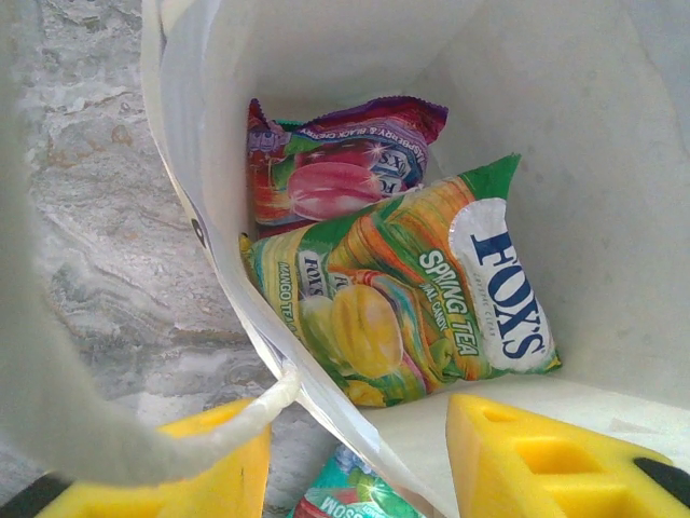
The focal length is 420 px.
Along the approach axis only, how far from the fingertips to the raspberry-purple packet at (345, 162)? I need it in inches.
6.0 inches
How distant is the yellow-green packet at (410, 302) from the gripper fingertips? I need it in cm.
11.3 centimetres
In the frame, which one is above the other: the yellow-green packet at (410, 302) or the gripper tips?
the yellow-green packet at (410, 302)
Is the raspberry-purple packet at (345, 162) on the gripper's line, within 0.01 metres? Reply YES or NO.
NO
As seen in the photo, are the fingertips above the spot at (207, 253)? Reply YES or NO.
NO
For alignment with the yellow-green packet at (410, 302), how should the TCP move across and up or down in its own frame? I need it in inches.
right: 1.0 inches and down: 1.3 inches
